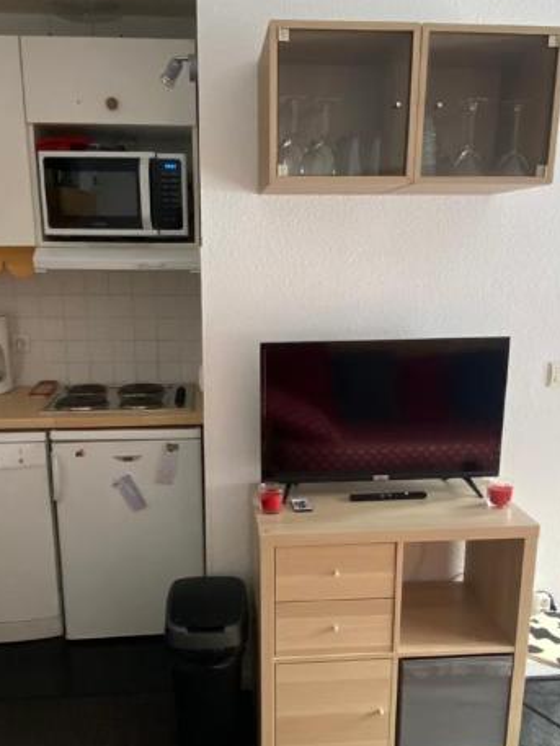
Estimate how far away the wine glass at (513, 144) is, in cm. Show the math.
Endpoints: (507, 104), (518, 178)
Real size ≈ 20.6 cm
Size in pixels = sqrt((518 - 507)^2 + (178 - 104)^2) = 75 px
Focal length ≈ 680 px
Depth = focal length * real size / size in pixels = 680 * 20.6 / 75 = 186.8 cm
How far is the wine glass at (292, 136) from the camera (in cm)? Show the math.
Endpoints: (290, 96), (290, 177)
Real size ≈ 22.4 cm
Size in pixels = 177 - 96 = 81 px
Depth = focal length * real size / size in pixels = 680 * 22.4 / 81 = 188.0 cm
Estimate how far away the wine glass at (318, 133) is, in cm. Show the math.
Endpoints: (316, 100), (320, 177)
Real size ≈ 21.7 cm
Size in pixels = sqrt((320 - 316)^2 + (177 - 100)^2) = 77 px
Depth = focal length * real size / size in pixels = 680 * 21.7 / 77 = 191.6 cm
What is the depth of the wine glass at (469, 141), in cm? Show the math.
Endpoints: (471, 97), (465, 176)
Real size ≈ 21.9 cm
Size in pixels = sqrt((471 - 465)^2 + (176 - 97)^2) = 79 px
Depth = focal length * real size / size in pixels = 680 * 21.9 / 79 = 188.5 cm
